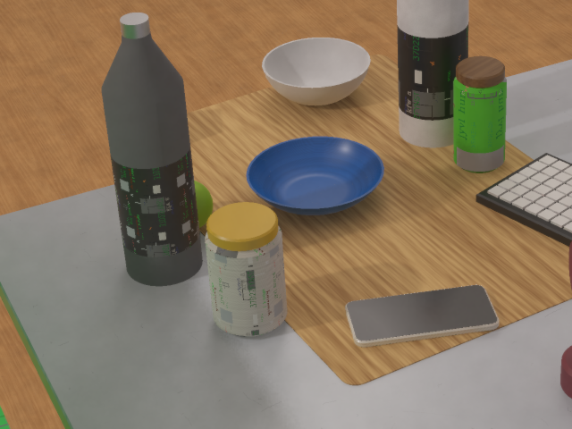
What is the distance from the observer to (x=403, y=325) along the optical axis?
1587mm

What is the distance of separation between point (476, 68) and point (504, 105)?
0.188 ft

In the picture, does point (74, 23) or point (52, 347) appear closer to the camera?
point (52, 347)

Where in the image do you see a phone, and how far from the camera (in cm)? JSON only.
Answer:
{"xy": [421, 315], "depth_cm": 159.9}

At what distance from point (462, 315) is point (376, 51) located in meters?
1.93

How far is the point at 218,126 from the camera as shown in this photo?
198.3cm

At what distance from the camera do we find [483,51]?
11.263 ft

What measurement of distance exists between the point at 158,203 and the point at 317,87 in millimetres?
403

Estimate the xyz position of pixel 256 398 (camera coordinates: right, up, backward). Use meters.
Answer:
(-0.029, -0.186, -1.517)

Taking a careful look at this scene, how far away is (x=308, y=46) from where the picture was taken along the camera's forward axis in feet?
6.81

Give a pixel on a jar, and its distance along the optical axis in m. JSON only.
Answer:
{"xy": [246, 269], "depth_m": 1.544}

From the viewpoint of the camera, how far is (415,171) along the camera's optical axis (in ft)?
6.11

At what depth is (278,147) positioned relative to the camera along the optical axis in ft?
6.12

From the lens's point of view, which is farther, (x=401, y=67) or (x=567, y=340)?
(x=401, y=67)

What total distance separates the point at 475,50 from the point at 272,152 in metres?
1.67

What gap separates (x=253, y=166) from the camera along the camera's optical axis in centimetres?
183.0

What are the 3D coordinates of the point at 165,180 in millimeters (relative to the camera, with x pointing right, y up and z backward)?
(-130, 36, -1617)

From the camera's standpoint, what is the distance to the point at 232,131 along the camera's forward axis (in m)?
1.97

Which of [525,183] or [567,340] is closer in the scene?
[567,340]
